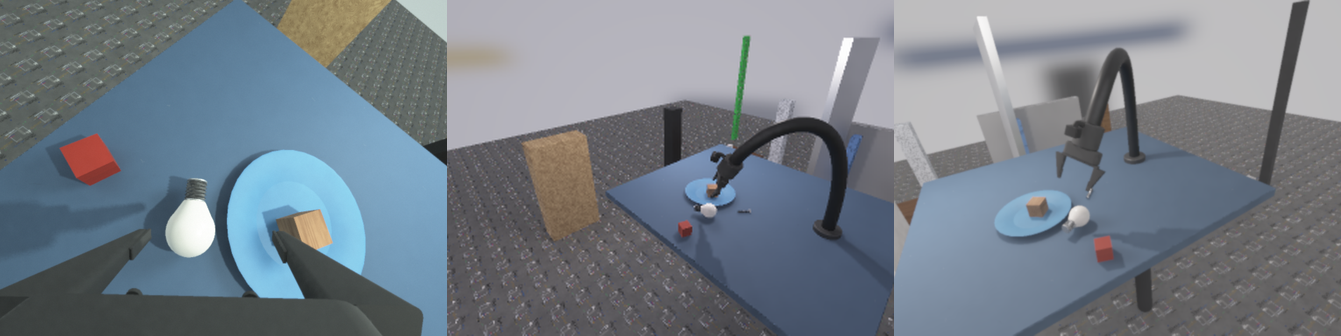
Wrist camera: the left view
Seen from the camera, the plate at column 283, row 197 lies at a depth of 28.7 centimetres.
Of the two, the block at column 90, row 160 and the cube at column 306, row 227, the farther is the cube.
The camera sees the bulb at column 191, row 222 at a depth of 19.3 centimetres.
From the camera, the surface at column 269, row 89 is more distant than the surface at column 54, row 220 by 14.4 centimetres.
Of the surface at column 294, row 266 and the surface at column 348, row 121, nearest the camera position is the surface at column 294, row 266.
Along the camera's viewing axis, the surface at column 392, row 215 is 33.9 centimetres out.
